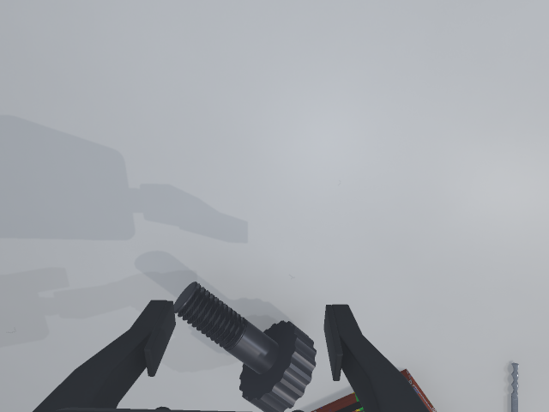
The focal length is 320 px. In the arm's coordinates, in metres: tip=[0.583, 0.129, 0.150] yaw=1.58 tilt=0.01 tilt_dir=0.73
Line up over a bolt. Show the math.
Bolt: pixel (250, 345)
Spot straight below the gripper: (256, 254)
Gap right in the picture ≈ -0.002 m
Gap up in the picture ≈ -0.038 m
Picture right, in the arm's axes = (cos(yaw), sin(yaw)) = (cos(1.58), sin(1.58)) = (-0.009, 1.000)
Picture up, in the arm's axes = (-sin(yaw), cos(yaw)) = (-1.000, -0.009)
Move = gap right × picture right + gap up × picture up = -0.002 × (-0.009, 1.000) + (-0.038) × (-1.000, -0.009) = (0.038, -0.002) m
New position = tip + move = (0.583, 0.129) + (0.038, -0.002) = (0.621, 0.127) m
Length of the move = √(0.038² + (-0.002)²) = 0.038 m
Already lined up (within 0.02 m)? 0.038 ≥ 0.02, so no
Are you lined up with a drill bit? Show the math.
Drill bit: pixel (515, 388)
Spot straight below the gripper: (256, 254)
Gap right in the picture ≈ 0.180 m
Gap up in the picture ≈ -0.102 m
Picture right, in the arm's axes = (cos(yaw), sin(yaw)) = (cos(1.58), sin(1.58)) = (-0.009, 1.000)
Picture up, in the arm's axes = (-sin(yaw), cos(yaw)) = (-1.000, -0.009)
Move = gap right × picture right + gap up × picture up = 0.180 × (-0.009, 1.000) + (-0.102) × (-1.000, -0.009) = (0.100, 0.181) m
New position = tip + move = (0.583, 0.129) + (0.100, 0.181) = (0.683, 0.310) m
Length of the move = √(0.100² + 0.181²) = 0.207 m
Lined up (within 0.02 m)? 0.207 ≥ 0.02, so no
